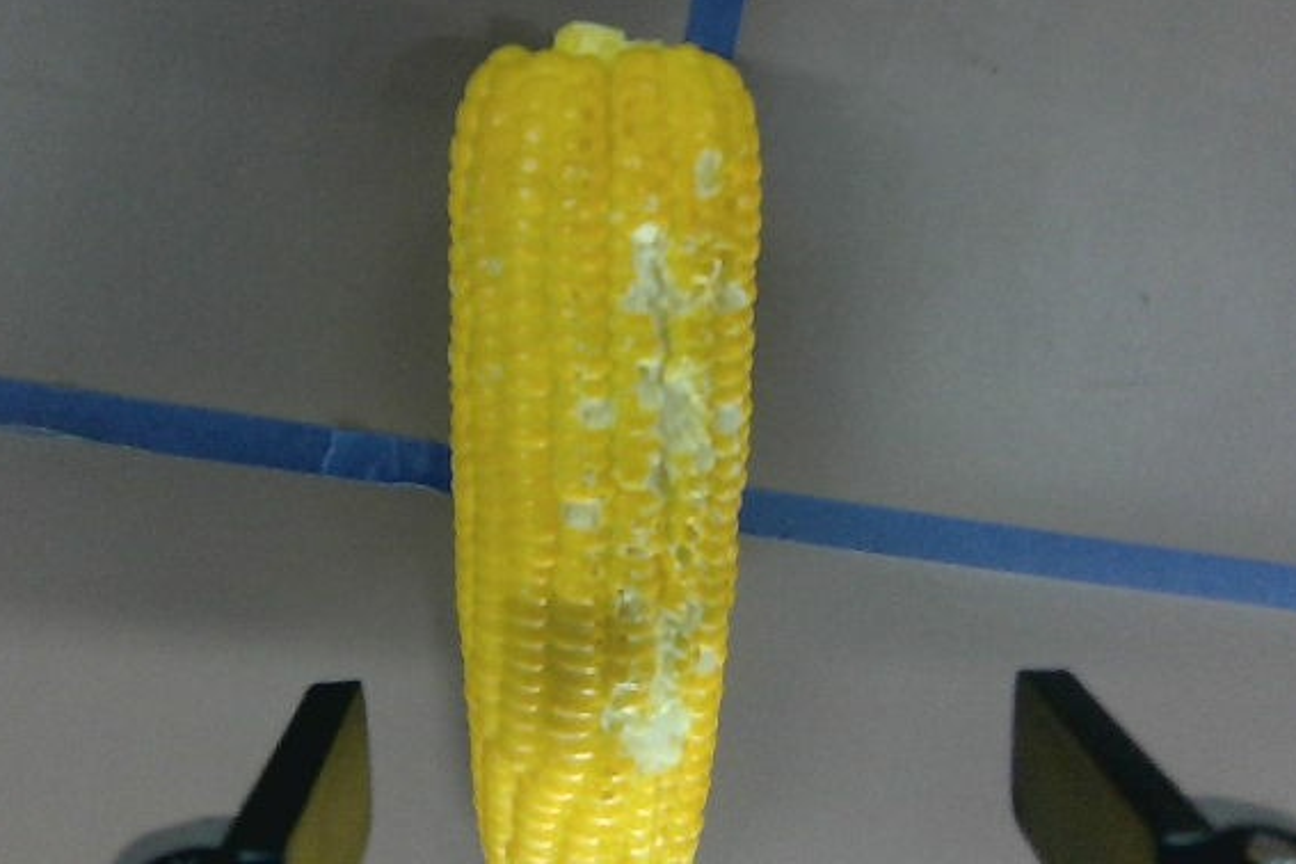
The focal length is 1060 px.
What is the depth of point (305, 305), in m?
0.199
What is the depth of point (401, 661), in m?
0.211
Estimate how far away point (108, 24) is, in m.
0.188
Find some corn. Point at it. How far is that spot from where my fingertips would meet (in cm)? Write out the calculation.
Where the fingertips would meet: at (682, 699), depth ≈ 16.0 cm
Corn: at (606, 172), depth ≈ 16.3 cm
Ahead = object depth − fingertip depth = 16.3 − 16.0 = 0.3 cm
Right of the fingertips ≈ -1.1 cm
Down from the fingertips ≈ -8.0 cm
Total distance = √(ahead² + right² + down²) = √(0.3² + (-1.1)² + (-8.0)²) = 8.1 cm
